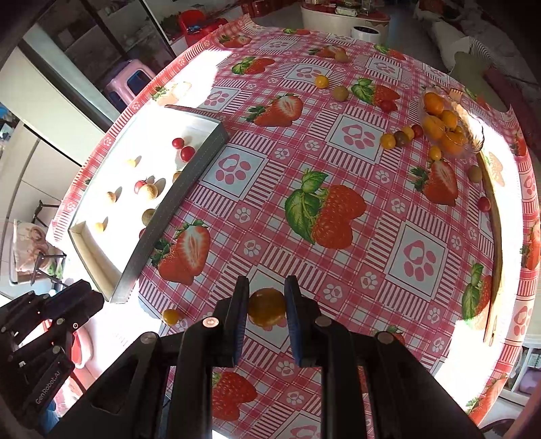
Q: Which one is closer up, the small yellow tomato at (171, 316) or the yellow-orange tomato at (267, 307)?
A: the yellow-orange tomato
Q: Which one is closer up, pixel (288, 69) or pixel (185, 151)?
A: pixel (185, 151)
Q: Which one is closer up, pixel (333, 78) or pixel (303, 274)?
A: pixel (303, 274)
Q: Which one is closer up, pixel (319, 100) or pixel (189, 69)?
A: pixel (319, 100)
